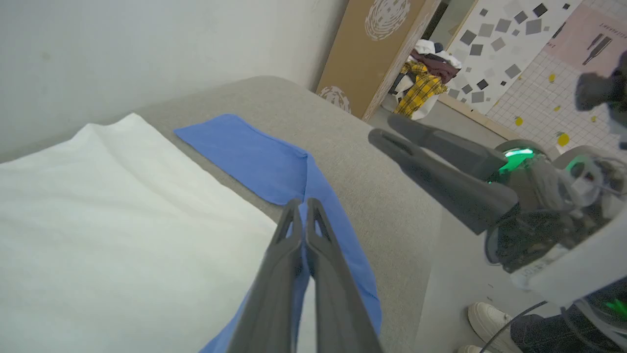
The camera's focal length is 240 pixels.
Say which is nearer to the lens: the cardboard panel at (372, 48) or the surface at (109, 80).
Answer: surface at (109, 80)
